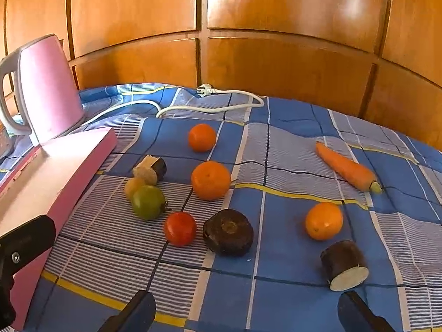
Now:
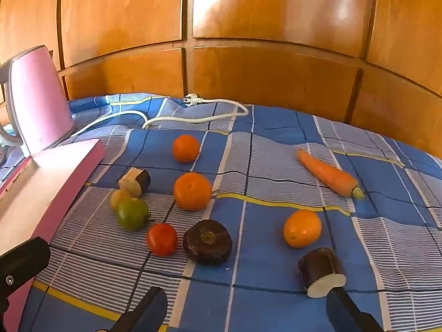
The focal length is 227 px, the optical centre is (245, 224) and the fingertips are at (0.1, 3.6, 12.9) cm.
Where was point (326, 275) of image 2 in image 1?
[350, 267]
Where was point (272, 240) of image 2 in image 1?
[293, 232]
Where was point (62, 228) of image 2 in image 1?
[73, 217]
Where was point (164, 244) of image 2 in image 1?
[183, 233]
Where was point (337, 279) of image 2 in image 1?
[361, 272]
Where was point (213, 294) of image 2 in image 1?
[233, 286]
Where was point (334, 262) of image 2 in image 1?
[358, 255]
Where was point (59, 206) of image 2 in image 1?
[70, 193]
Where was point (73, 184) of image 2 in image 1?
[84, 172]
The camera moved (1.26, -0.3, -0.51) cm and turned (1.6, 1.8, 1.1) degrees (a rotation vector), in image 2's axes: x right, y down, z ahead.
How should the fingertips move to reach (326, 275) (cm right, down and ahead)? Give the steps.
In image 1: (350, 267)
Lens distortion: too large to triangulate
Estimated depth ~ 15.7 cm
Right of the camera ~ 6.0 cm
Down from the camera ~ 3.7 cm
From the fingertips = (right, down, depth) - fingertips = (6.0, 3.7, 15.7) - (0.1, 3.6, 12.9) = (5.9, 0.1, 2.8) cm
Would the fingertips close on that exact spot? no
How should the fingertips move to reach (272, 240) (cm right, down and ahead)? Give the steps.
In image 1: (293, 232)
Lens distortion: small
Corrected for the turn = (293, 232) rotated by (-1.6, -1.8, -1.1) degrees = (286, 237)
Disparity in x = 286 - 272 = 14 px
Pixels from centre = 286 - 245 = 41 px
Depth = (focal length * move right - pixels from centre * move ahead) / disparity = (227 * 1.26 - 41 * (-0.51)) / 14 = (286.02 - (-20.91)) / 14 = 306.93 / 14 = 21.9 cm
Right of the camera = (x - centre x) * depth / focal length = (272 - 245) * 21.9 / 227 = 2.6 cm
Down from the camera = (y - centre y) * depth / focal length = (240 - 224) * 21.9 / 227 = 1.5 cm
From the fingertips = (right, down, depth) - fingertips = (2.6, 1.5, 21.9) - (0.1, 3.6, 12.9) = (2.5, -2.1, 9.0) cm
Would the fingertips close on that exact spot? no
